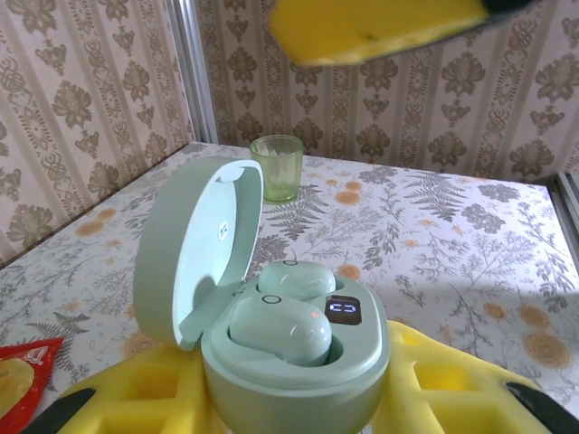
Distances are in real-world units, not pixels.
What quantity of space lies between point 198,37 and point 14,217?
483mm

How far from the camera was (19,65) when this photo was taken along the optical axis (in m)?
0.470

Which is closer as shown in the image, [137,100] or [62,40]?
[62,40]

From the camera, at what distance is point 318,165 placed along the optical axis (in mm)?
679

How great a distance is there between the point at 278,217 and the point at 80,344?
0.301 metres

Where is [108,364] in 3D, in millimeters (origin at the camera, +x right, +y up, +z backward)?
(-184, -147, -348)

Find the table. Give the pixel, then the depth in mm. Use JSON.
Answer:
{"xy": [434, 235], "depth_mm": 490}

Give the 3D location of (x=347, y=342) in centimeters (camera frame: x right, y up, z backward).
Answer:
(1.1, -2.4, -6.8)

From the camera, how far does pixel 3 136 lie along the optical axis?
18.34 inches

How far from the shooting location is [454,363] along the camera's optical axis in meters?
0.067

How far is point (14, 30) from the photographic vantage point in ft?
1.509

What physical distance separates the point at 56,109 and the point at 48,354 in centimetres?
36.7

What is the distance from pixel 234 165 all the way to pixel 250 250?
38 mm

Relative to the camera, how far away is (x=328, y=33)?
0.099 meters

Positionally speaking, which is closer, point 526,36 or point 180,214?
point 180,214

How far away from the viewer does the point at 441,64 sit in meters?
0.591

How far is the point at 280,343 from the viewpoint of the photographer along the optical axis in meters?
0.064

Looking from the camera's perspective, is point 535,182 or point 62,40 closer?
point 62,40
